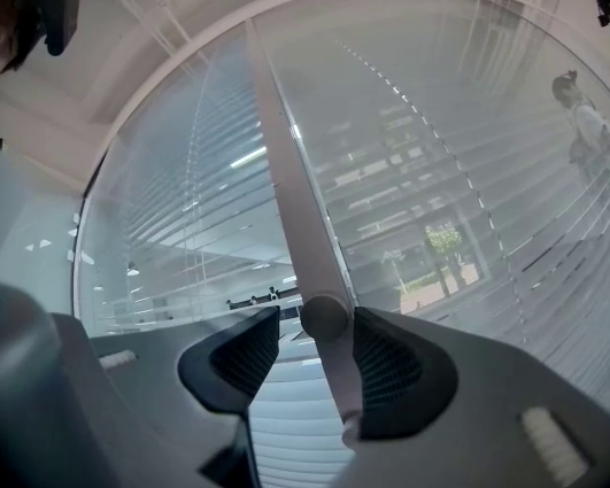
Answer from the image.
Report the depth value at the spot at pixel (253, 353). Use mm.
78 millimeters.
Can you tell how far the round knob seen at (324, 318) is from the camera in mm?
Close to 106 millimeters.
Give an estimate of the distance between the round knob seen at (324, 318) and the spot at pixel (313, 238). Use mm.
About 52 millimeters.
Distance of the spot at pixel (315, 275) from the lens in mm?
Approximately 112 millimeters.
How far does the camera sit from the spot at pixel (305, 181) in mm?
Around 120 millimeters.
If I'm looking through this camera, how far away is the spot at pixel (313, 238) in mm?
Its depth is about 114 millimeters.
What's the depth to the spot at pixel (260, 341) in mm?
82 millimeters or so.
please estimate depth for the spot at pixel (360, 322)
Use mm.
It's about 81 millimeters away.
